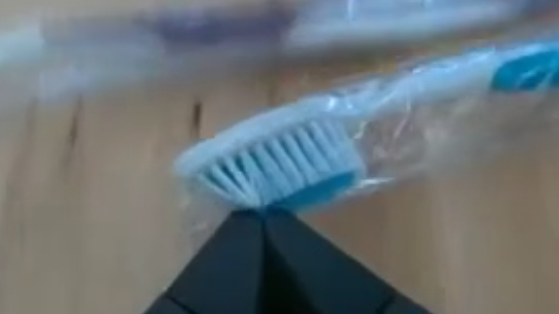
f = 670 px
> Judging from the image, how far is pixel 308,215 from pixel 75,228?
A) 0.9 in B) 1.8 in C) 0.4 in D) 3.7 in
B)
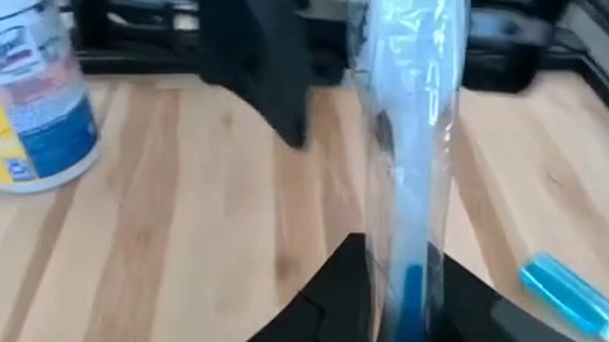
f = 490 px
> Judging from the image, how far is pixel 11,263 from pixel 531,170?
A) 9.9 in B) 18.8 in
B)
